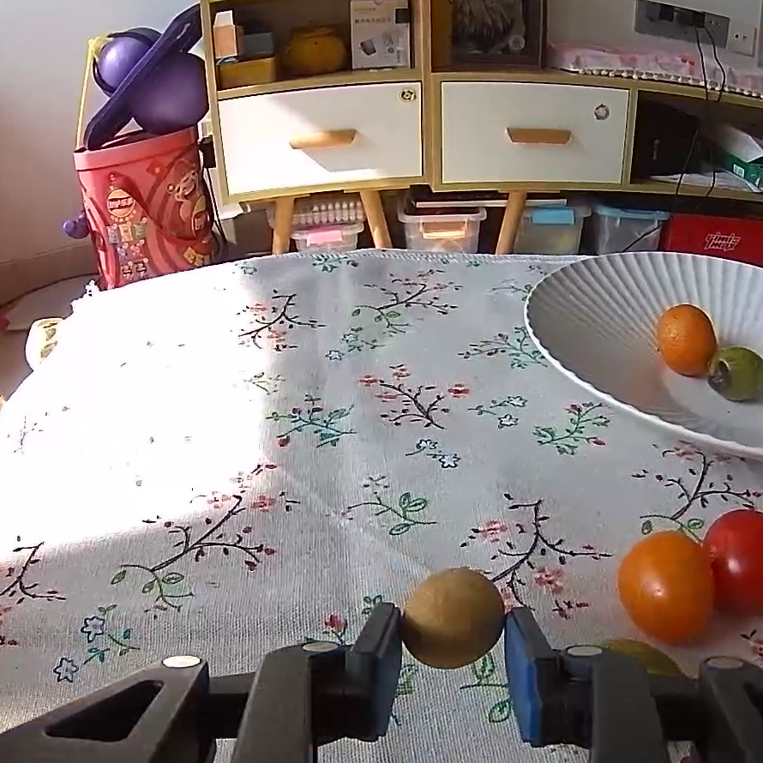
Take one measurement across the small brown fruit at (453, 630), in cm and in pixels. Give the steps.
True span: about 2.4 cm
Endpoints: (453, 568), (453, 669)
Apparent span = 669 - 568 = 101 px
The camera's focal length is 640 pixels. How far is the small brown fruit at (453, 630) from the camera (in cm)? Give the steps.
Depth = focal length * true span / apparent span = 640 * 2.4 / 101 = 15.2 cm
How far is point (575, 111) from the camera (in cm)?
104.9
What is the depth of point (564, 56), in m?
1.089
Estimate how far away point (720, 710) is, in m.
0.081
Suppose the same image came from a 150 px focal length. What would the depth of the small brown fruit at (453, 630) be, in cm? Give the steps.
Depth = focal length * true span / apparent span = 150 * 2.4 / 101 = 3.6 cm
